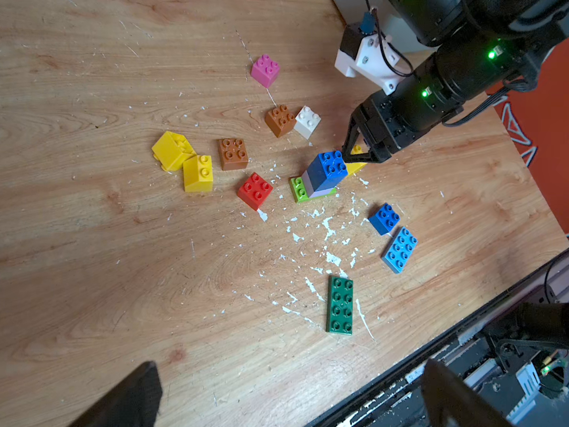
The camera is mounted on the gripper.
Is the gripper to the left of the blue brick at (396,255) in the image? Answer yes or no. Yes.
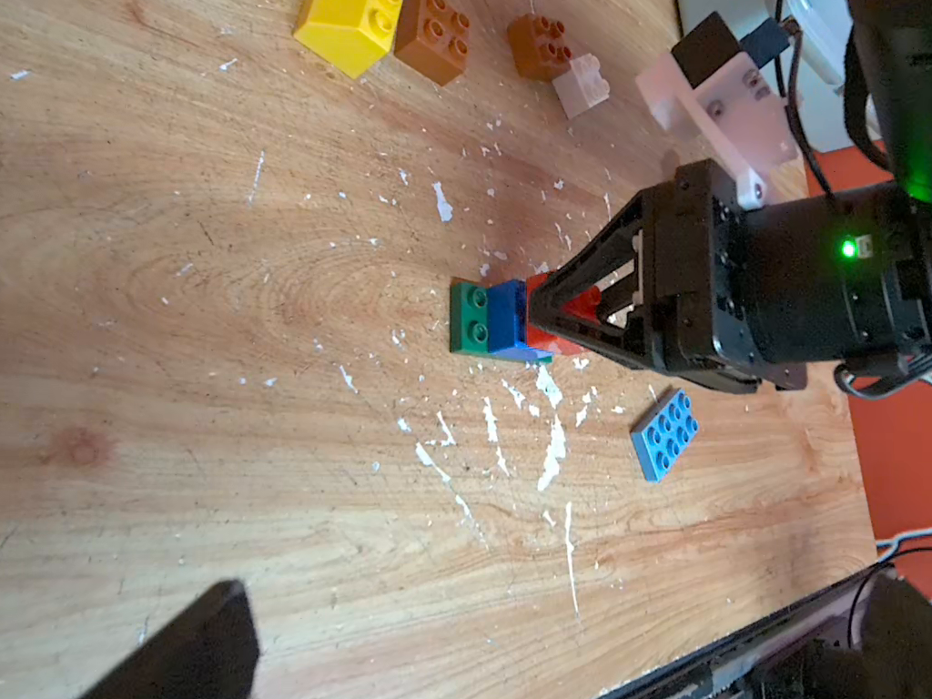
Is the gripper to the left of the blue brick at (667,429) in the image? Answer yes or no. Yes.
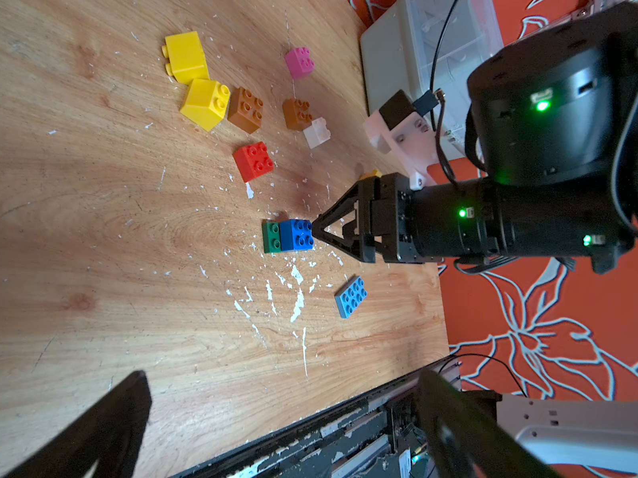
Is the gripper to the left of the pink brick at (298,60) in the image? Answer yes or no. Yes.
